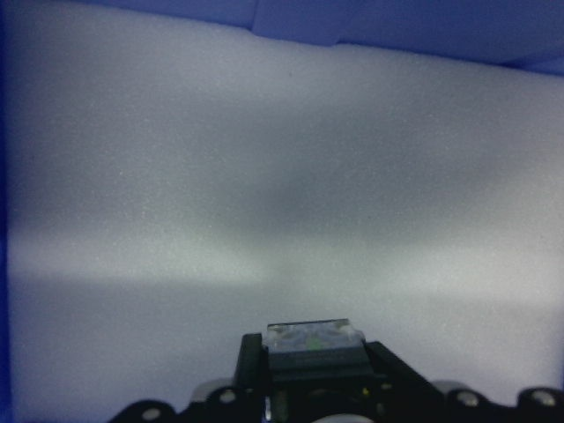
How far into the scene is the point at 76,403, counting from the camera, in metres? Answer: 0.185 m
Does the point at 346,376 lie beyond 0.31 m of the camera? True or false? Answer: false
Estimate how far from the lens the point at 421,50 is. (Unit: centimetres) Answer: 18.1 cm
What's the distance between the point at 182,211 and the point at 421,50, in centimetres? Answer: 12.7 cm
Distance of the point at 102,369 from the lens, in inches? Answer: 7.3 in
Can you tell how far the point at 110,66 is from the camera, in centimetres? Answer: 16.8 cm
